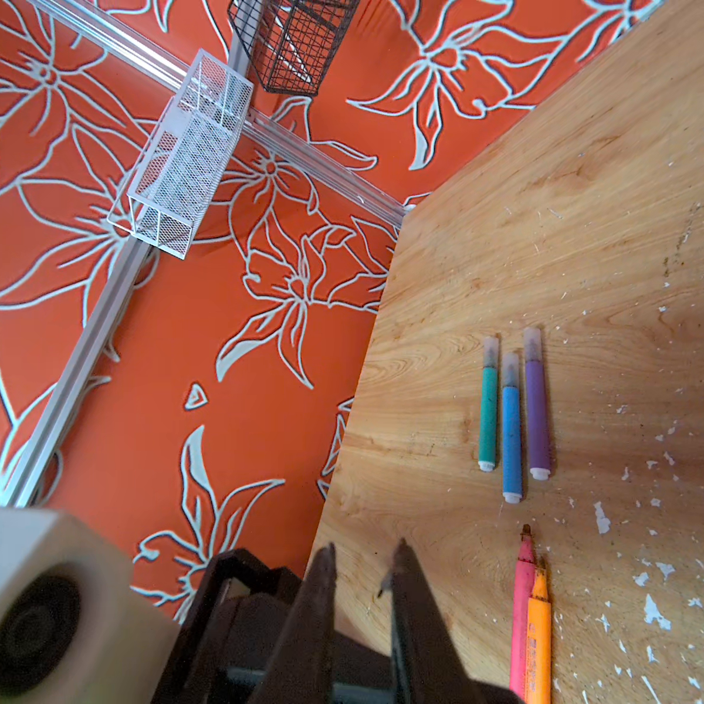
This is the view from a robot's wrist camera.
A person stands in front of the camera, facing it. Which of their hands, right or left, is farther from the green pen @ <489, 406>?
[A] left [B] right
[B]
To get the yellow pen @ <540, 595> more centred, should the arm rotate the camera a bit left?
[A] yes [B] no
[B]
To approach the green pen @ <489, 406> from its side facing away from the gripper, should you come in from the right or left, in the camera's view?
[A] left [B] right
[B]
